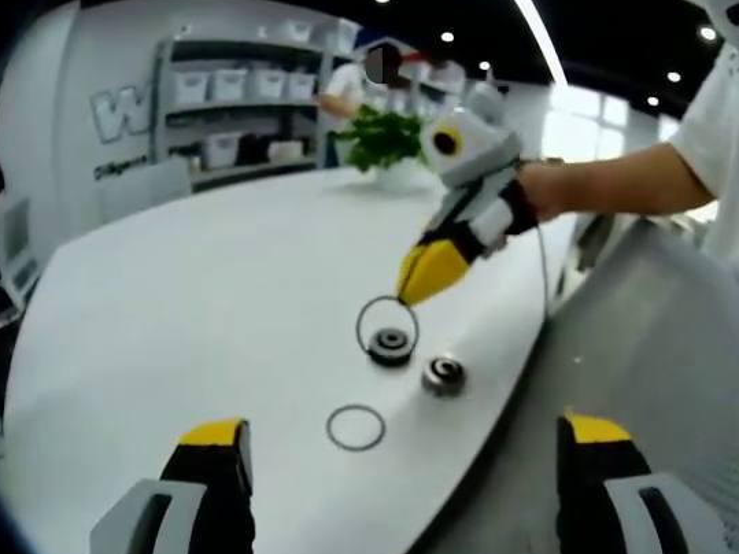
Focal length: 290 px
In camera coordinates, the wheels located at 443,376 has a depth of 23.5 cm.
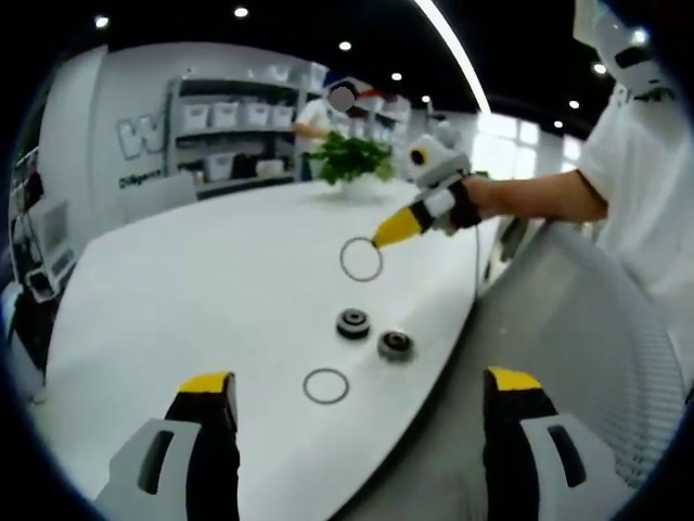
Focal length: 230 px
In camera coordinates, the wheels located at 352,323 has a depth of 27.3 cm.
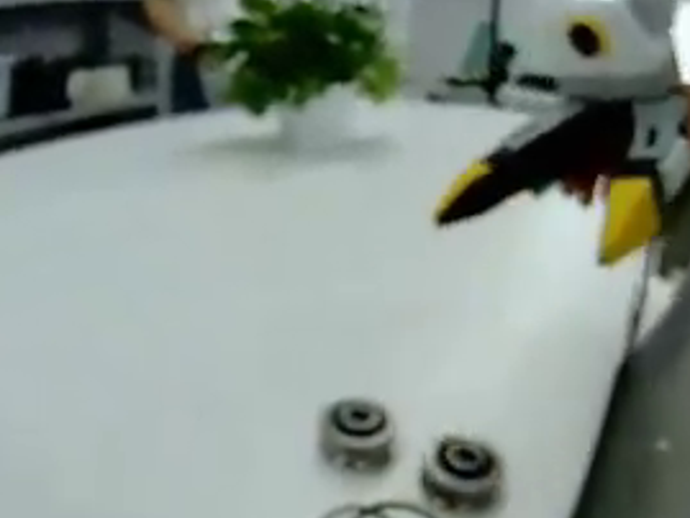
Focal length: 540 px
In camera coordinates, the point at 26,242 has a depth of 54.7 cm.
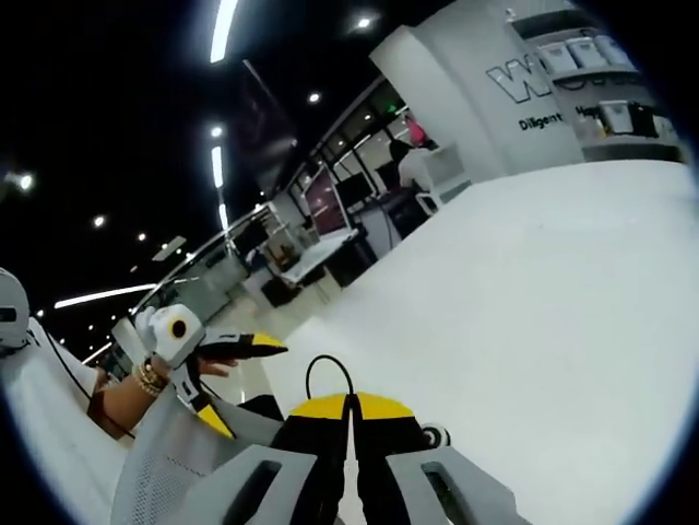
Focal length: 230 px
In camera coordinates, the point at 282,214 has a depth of 494.5 cm.
